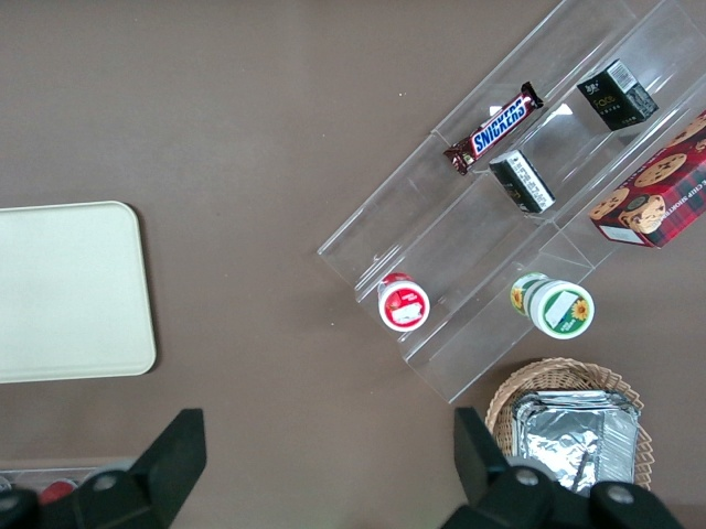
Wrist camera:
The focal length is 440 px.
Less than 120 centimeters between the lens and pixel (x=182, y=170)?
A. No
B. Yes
B. Yes
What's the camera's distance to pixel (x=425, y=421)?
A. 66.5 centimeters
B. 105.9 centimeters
A. 66.5 centimeters
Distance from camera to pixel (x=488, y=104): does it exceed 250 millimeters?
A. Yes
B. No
A. Yes
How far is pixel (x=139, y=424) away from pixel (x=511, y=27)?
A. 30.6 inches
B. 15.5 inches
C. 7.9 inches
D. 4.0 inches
A. 30.6 inches
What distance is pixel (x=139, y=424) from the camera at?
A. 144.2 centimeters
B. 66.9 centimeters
B. 66.9 centimeters
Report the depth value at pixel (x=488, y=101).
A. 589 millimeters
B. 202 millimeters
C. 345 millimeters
A. 589 millimeters
